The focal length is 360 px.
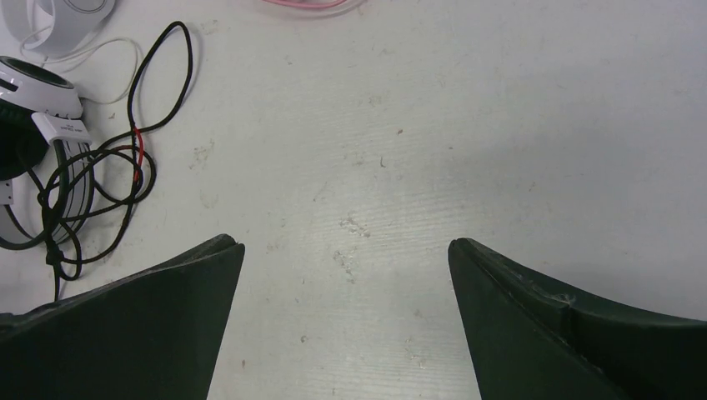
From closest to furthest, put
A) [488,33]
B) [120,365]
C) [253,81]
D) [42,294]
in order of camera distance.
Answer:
1. [120,365]
2. [488,33]
3. [253,81]
4. [42,294]

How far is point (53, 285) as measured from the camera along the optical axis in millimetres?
413

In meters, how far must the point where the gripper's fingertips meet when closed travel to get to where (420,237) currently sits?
0.136

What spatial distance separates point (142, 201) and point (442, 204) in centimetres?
31.0

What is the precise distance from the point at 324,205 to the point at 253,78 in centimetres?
15.2

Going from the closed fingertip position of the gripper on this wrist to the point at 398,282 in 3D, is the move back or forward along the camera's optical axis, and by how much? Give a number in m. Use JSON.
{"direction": "forward", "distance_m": 0.125}

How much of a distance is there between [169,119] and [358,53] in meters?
0.216

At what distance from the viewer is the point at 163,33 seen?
0.405 meters

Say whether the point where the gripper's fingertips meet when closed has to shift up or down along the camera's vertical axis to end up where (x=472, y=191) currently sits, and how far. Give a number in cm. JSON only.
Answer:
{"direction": "up", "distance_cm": 2.4}

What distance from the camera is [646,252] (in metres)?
0.222

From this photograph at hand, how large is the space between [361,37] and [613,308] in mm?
299

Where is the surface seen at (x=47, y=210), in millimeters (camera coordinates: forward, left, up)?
(367, 311, -11)

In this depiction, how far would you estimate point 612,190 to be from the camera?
0.234 metres

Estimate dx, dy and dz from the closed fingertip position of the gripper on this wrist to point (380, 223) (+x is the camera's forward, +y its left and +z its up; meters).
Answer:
(0.137, -0.026, -0.001)

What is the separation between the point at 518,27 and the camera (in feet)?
0.891

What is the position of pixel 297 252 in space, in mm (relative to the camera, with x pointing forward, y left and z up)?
(308, 46, -46)

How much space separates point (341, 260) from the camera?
0.961 ft

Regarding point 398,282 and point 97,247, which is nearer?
point 398,282

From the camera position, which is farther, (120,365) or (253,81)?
(253,81)

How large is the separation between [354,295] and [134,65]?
369 mm

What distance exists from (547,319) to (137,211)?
0.407 meters

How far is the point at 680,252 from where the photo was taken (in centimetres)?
21.6

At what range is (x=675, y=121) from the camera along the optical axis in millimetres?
228

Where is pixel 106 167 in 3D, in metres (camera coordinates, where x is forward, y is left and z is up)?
(0.412, 0.281, 0.037)

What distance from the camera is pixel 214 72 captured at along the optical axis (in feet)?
1.226

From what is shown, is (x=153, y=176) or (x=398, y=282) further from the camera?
(x=153, y=176)

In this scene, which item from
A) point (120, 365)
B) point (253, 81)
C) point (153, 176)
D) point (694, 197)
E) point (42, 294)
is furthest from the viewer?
point (42, 294)
